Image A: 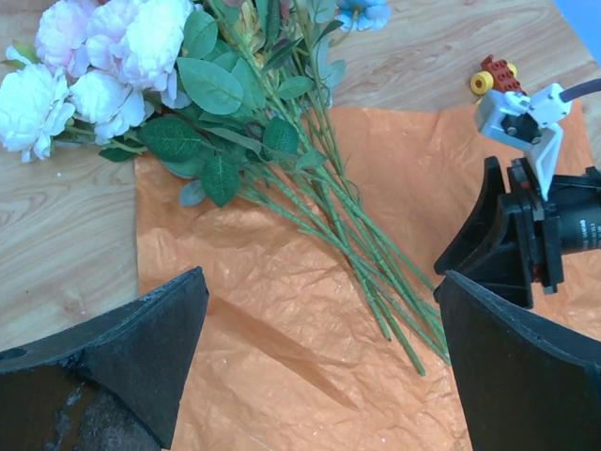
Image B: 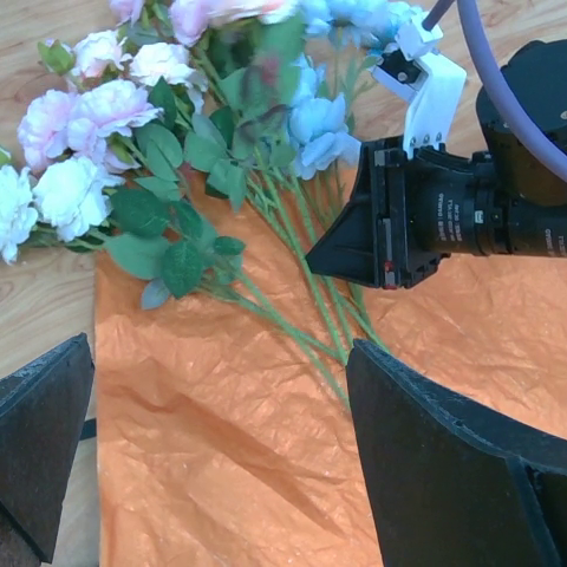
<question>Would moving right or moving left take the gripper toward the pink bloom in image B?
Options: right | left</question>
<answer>left</answer>
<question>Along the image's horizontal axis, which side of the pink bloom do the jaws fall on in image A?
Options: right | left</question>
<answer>right</answer>
